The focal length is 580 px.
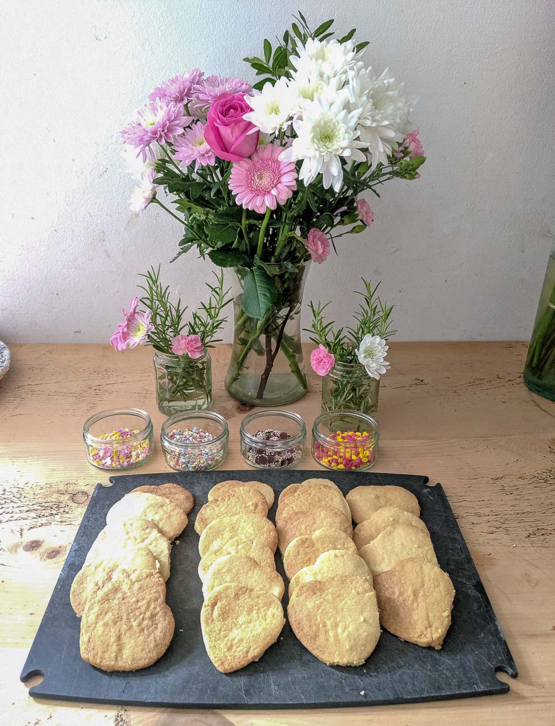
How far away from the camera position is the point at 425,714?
0.65 metres

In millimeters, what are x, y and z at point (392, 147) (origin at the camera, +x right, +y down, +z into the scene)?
(173, -324, 873)

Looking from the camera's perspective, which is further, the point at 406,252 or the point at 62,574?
the point at 406,252

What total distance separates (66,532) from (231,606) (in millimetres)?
310

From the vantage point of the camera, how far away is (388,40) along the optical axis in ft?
3.70

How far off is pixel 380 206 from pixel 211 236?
484 mm

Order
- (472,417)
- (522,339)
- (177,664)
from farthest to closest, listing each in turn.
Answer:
(522,339) → (472,417) → (177,664)

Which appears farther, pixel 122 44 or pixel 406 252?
pixel 406 252

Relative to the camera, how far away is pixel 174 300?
133 cm

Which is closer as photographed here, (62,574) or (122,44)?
(62,574)

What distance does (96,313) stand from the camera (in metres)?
1.36

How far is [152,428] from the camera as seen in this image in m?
1.06

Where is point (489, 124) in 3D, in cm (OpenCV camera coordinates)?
(44, -50, 121)

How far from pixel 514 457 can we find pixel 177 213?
817mm

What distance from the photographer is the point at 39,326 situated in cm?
137

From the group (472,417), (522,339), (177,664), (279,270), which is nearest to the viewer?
(177,664)

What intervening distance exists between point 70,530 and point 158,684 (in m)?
0.31

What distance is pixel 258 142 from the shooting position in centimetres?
89

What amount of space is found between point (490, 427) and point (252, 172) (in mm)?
670

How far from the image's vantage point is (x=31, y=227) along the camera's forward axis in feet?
4.10

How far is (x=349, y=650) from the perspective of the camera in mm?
684

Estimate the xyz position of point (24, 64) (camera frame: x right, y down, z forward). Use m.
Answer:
(-0.49, -0.57, 1.11)

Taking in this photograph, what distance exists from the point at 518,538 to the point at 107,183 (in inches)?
40.1
